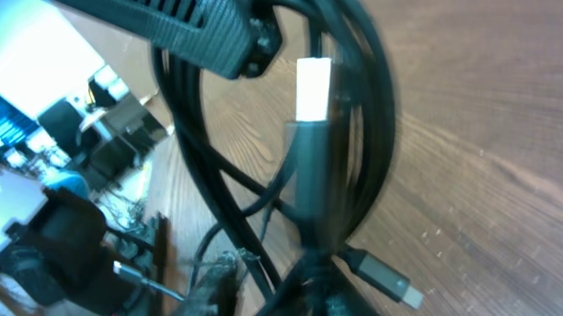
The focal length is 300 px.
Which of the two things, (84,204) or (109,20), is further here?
(84,204)

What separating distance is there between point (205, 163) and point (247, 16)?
0.07 metres

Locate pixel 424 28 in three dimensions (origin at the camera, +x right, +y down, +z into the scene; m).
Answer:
(0.237, -0.216, 0.491)

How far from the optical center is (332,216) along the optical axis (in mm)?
85

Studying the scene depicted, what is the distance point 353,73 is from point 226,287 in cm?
6.8

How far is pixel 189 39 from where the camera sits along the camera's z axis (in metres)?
0.08

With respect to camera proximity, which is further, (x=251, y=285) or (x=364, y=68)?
(x=251, y=285)

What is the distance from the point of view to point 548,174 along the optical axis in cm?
22.3

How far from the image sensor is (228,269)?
3.16 inches

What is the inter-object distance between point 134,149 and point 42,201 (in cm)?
346.6

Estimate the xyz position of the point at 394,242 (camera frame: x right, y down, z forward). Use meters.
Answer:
(0.096, 0.072, 0.253)

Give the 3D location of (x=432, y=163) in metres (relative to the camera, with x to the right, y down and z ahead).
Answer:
(0.147, 0.006, 0.288)

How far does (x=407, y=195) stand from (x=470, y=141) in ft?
0.26

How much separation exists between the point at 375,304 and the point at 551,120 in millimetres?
216

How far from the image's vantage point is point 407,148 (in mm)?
320

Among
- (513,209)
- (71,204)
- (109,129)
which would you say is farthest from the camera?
(109,129)

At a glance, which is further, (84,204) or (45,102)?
(45,102)

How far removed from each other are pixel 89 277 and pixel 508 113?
443mm

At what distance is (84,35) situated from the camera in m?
0.70

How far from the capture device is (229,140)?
1.968ft

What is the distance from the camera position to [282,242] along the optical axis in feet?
1.06

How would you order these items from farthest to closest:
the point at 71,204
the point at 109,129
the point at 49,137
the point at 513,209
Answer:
the point at 109,129 → the point at 49,137 → the point at 71,204 → the point at 513,209

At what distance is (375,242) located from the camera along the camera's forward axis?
26.1 centimetres
